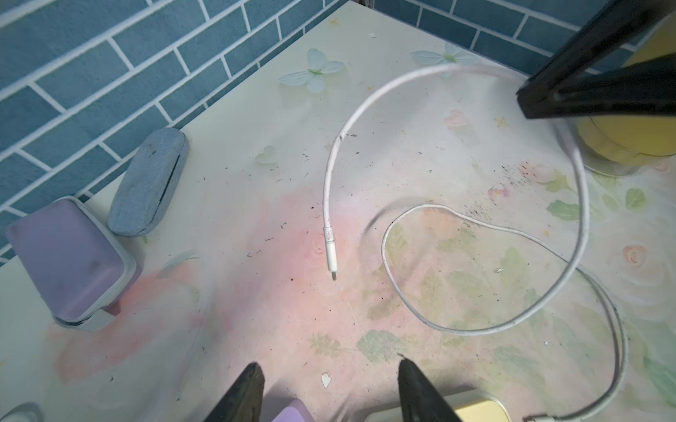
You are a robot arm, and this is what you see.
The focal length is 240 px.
> Where along the depth axis is point (87, 88), counting from the camera? Answer in centimeters.
28.7
> Give the 3D distance separating point (510, 275) and point (69, 279). Answer in centimeters.
48.0
> Quick one: point (239, 46) nearer the lens than point (369, 252)? True or false?
False.
